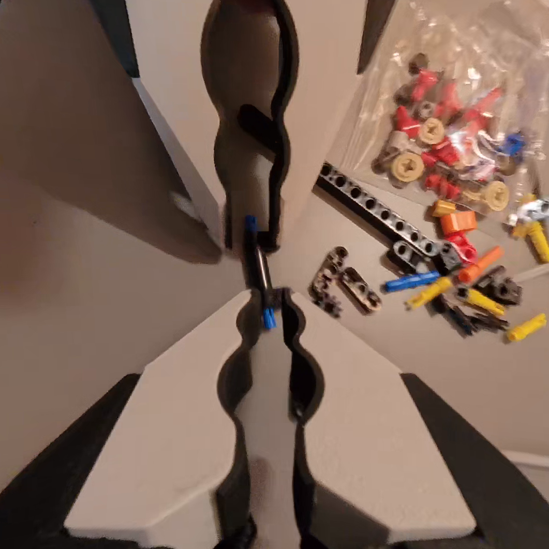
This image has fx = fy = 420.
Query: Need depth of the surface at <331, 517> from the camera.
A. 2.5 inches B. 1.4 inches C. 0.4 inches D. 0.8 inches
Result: A. 2.5 inches
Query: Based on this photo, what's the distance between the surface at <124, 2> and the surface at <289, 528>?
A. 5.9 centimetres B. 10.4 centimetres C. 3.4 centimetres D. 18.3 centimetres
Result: D. 18.3 centimetres
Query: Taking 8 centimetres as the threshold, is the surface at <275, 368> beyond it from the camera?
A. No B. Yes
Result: B. Yes
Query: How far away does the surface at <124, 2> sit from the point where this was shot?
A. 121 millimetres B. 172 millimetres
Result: A. 121 millimetres
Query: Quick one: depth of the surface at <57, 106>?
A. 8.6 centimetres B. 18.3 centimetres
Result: B. 18.3 centimetres
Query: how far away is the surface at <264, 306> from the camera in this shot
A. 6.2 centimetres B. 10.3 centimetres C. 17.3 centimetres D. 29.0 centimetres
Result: C. 17.3 centimetres
